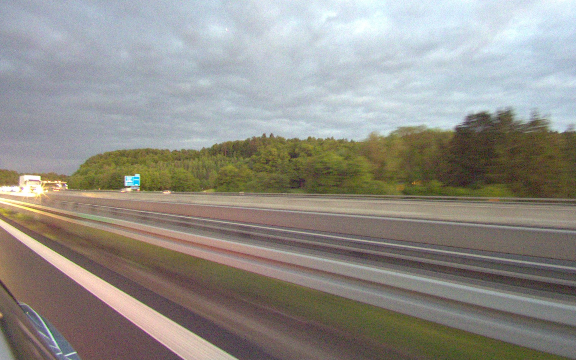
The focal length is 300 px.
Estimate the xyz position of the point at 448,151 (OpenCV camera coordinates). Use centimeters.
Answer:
(4174, -671, 7594)

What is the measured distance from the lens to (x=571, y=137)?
2444 inches

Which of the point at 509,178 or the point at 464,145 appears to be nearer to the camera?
the point at 509,178

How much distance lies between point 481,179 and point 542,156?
1127 cm

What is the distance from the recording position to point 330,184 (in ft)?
204

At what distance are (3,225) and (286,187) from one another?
213ft

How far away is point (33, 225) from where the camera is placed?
37.6ft

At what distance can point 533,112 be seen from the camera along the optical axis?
59297 mm

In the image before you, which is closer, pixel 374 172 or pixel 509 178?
pixel 509 178

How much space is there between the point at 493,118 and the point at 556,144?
12.0 meters

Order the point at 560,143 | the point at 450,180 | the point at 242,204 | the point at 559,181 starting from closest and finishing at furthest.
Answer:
the point at 242,204
the point at 559,181
the point at 560,143
the point at 450,180

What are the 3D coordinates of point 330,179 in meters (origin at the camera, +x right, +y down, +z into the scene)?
(9.95, 0.08, 63.46)

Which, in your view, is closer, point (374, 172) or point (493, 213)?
point (493, 213)

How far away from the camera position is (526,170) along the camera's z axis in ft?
193

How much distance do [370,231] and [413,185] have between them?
72.5 meters

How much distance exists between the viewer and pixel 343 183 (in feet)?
210

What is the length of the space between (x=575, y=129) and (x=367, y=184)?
45.7m

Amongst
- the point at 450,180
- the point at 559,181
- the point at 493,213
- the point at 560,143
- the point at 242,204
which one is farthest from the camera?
the point at 450,180

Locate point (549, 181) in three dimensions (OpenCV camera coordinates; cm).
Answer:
(4886, 49, 5509)

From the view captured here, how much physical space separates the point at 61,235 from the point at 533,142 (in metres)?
74.1

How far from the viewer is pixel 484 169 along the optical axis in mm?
64304

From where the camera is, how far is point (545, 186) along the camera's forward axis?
54556mm

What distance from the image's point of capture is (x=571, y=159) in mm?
61006
